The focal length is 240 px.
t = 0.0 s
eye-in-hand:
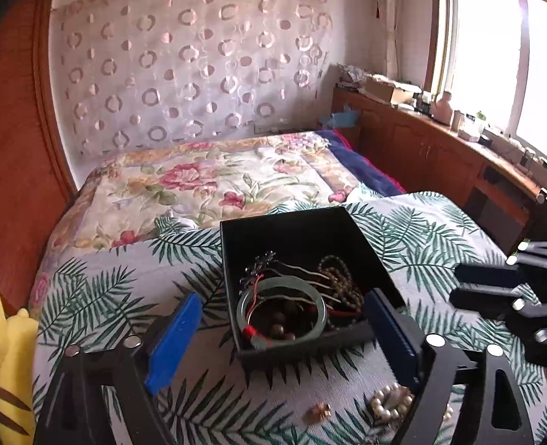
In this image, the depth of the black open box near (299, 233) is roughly 9 inches.
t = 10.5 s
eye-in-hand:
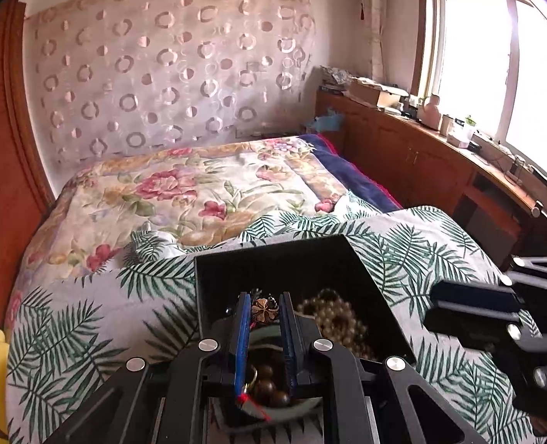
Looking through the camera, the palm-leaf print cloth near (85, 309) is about 7 inches away.
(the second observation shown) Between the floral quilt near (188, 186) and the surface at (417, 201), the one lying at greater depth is the surface at (417, 201).
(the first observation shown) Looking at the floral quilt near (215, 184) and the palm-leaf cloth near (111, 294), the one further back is the floral quilt.
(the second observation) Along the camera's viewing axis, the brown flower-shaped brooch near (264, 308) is 5 inches out.
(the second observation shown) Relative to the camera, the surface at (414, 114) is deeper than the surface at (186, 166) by 14 inches.
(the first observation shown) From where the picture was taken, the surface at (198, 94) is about 64 inches away.
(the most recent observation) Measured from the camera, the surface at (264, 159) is 44 inches away.
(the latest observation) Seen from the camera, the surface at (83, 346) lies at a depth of 6 inches.
